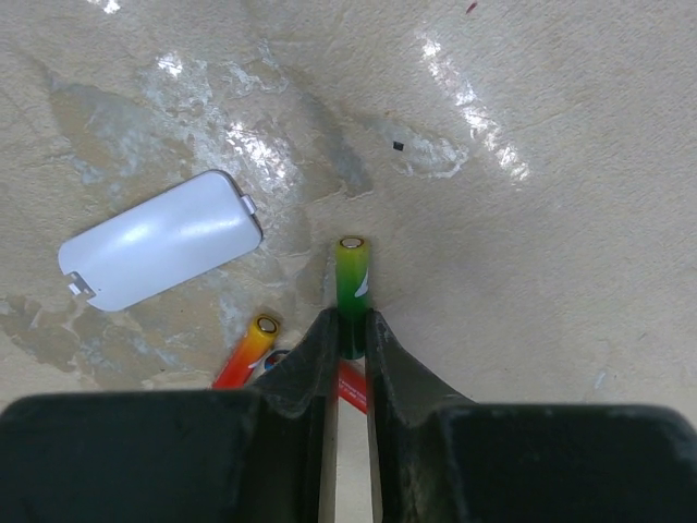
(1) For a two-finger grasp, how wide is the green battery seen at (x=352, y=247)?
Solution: That'd be about 1.1 cm.
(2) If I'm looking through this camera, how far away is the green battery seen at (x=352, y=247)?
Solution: It's 12.9 cm away.
